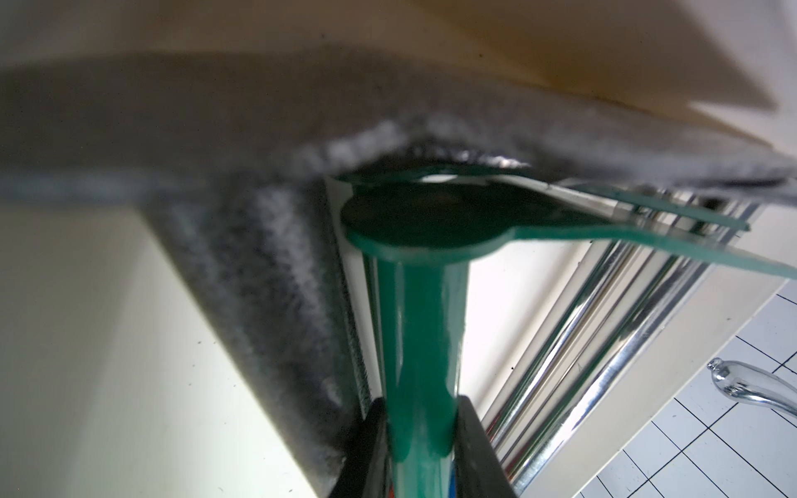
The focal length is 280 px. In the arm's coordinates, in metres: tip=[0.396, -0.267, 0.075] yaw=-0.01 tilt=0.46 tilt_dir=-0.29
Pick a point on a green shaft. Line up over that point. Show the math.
Green shaft: at (419, 440)
Going straight down, the gripper lands at: (412, 408)
Error right in the picture: about -0.004 m
Error up in the picture: about 0.006 m (measured parallel to the ground, though from here the point appears below the landing spot)
Picture right, in the arm's axes = (cos(yaw), sin(yaw)) = (cos(-0.01), sin(-0.01)) = (1.000, -0.010)
Picture up, in the arm's axes = (-sin(yaw), cos(yaw)) = (0.010, 1.000)
Move = error right * picture right + error up * picture up = -0.004 * (1.000, -0.010) + 0.006 * (0.010, 1.000) = (-0.004, 0.006) m
New position = tip + move = (0.396, -0.267) + (-0.004, 0.006) = (0.392, -0.261) m
Length of the move = sqrt((-0.004)^2 + 0.006^2) = 0.007 m
Lined up before the move (within 0.02 m)? 0.007 < 0.02, so yes
